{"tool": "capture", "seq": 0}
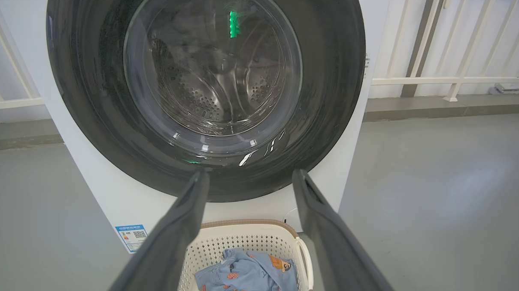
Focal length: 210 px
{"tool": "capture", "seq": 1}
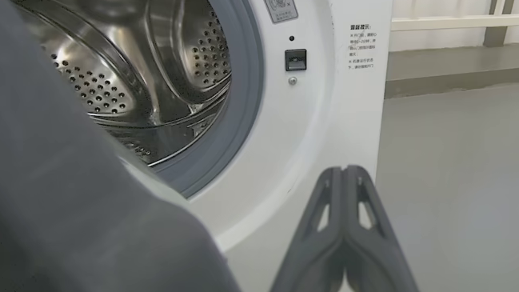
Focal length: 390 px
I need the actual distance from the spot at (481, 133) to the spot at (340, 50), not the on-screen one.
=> 923 millimeters
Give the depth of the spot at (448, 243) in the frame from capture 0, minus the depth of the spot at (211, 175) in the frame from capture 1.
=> 144 millimeters
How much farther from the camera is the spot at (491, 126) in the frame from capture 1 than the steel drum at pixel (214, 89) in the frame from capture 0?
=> 700 millimeters
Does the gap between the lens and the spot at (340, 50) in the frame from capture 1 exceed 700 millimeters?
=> no
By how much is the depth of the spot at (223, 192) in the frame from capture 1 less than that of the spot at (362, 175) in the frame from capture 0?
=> 408 millimeters
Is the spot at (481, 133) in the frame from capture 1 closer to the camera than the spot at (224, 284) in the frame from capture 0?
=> no
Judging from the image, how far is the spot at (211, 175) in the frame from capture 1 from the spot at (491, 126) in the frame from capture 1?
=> 1020 millimeters
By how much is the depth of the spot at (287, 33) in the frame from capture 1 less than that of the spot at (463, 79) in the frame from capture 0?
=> 957 millimeters
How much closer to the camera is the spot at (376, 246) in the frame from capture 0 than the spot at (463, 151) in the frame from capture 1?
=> 423 millimeters
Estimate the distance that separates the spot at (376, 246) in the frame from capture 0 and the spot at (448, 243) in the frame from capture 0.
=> 209 millimeters
